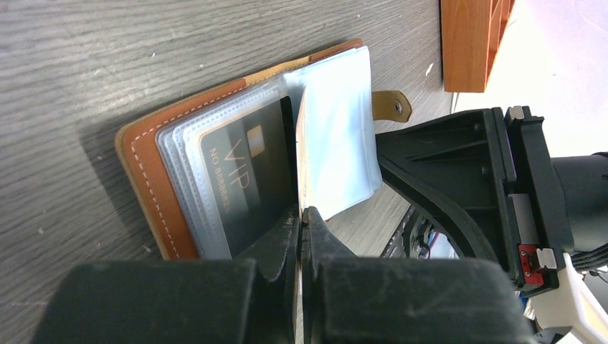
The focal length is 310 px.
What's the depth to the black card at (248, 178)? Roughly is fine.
120 mm
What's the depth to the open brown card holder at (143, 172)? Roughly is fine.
93 mm
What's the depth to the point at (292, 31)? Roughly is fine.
148 mm
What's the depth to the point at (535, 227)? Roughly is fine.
156 mm
